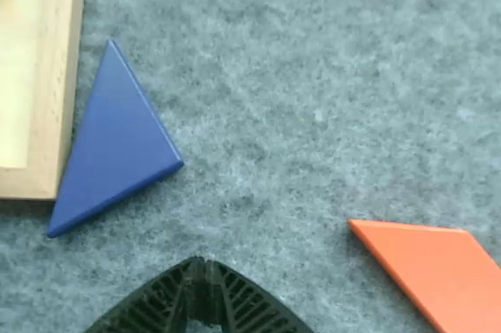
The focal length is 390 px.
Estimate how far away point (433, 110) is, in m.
0.136
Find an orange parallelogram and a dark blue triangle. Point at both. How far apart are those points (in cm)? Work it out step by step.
Orange parallelogram: at (435, 278), depth ≈ 12.1 cm
Dark blue triangle: at (111, 147), depth ≈ 12.3 cm
Gap across the image ≈ 10.8 cm
Depth gap = 12.3 − 12.1 = 0.2 cm
Distance = √(gap across the image² + depth gap²) = √(10.8² + 0.2²) = 10.8 cm
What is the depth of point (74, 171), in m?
0.122
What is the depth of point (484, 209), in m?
0.132
